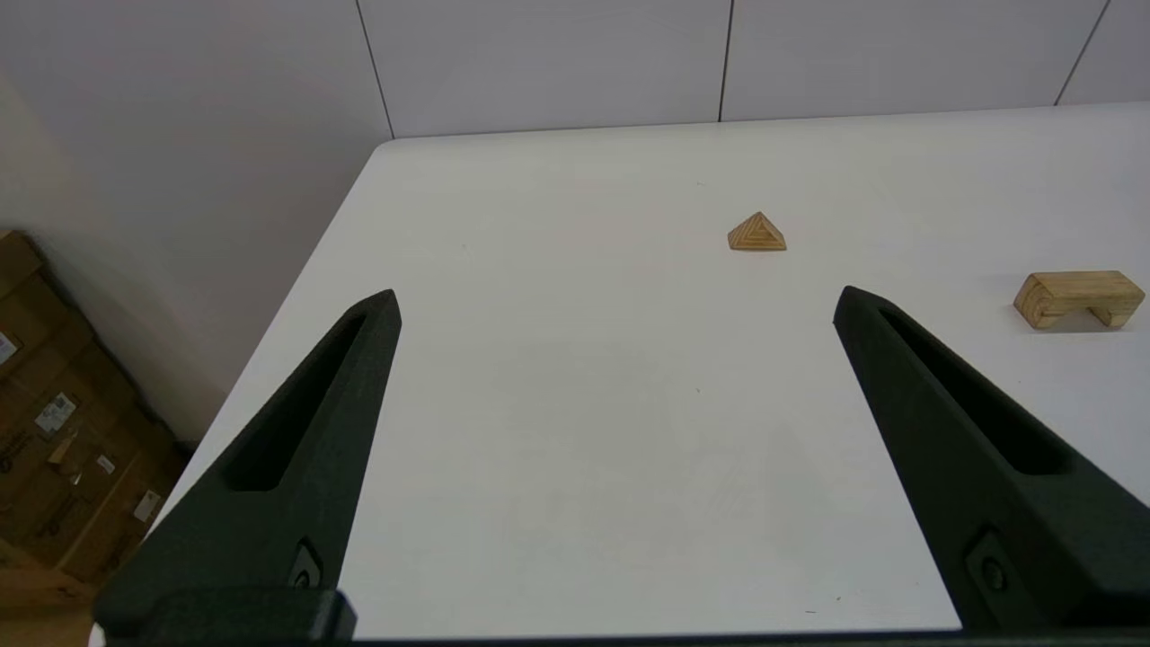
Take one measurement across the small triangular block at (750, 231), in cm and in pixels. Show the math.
Actual size ≈ 4.1 cm
Edge pixels: (730, 231), (779, 231)
Apparent size = 779 - 730 = 49 px
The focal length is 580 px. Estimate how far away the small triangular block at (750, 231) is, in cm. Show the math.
Distance from the camera = focal length × actual size / apparent size = 580 × 4.1 / 49 = 48.5 cm
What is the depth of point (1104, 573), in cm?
6.4
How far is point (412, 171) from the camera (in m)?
0.636
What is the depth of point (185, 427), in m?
1.203
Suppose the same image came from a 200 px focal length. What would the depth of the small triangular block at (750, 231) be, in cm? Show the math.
Distance from the camera = focal length × actual size / apparent size = 200 × 4.1 / 49 = 16.7 cm
